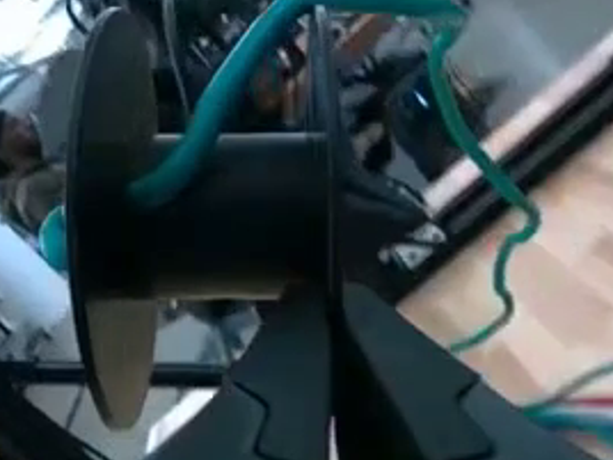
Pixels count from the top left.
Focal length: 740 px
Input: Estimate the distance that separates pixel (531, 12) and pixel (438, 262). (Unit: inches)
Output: 137.4 in
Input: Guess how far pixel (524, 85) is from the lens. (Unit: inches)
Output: 124.2 in
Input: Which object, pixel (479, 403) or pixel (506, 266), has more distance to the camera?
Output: pixel (506, 266)
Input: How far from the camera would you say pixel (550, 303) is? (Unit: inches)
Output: 22.1 in
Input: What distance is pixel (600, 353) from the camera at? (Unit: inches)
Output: 19.1 in
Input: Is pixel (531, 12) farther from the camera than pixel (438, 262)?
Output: yes
